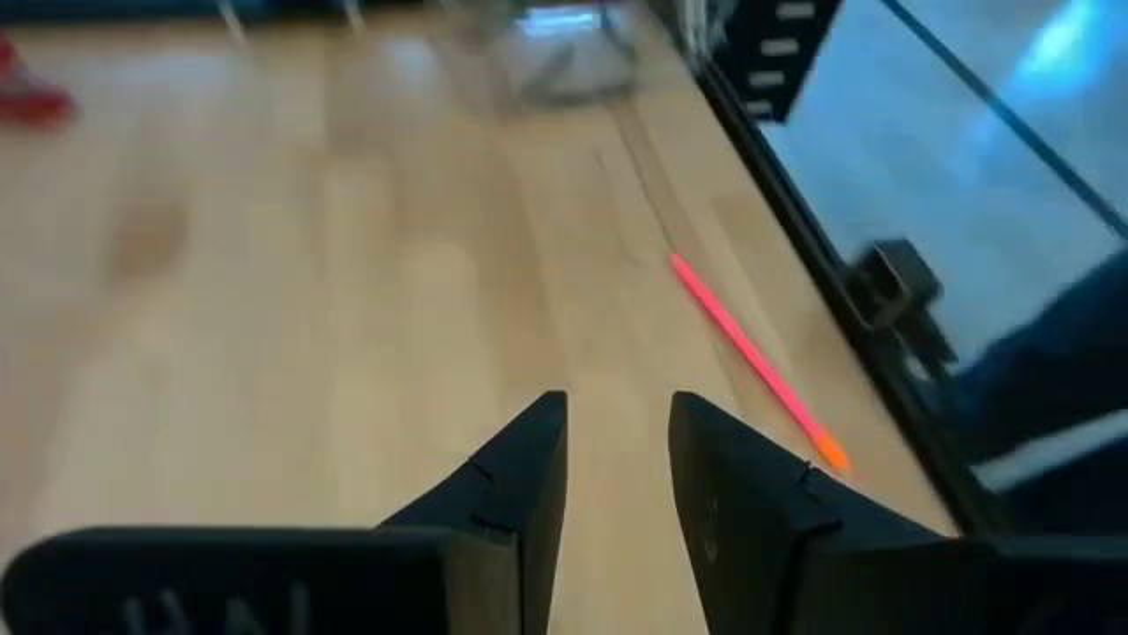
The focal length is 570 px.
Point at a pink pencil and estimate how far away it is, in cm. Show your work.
Location: (820, 438)
Edges: (670, 258), (848, 472)
Apparent size = √((848 - 670)² + (472 - 258)²) = 278 px
Real size ≈ 17.9 cm
Depth = focal length × real size / apparent size = 570 × 17.9 / 278 = 36.7 cm
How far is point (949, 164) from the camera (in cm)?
179.9
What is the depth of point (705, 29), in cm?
55.4
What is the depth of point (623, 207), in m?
0.438
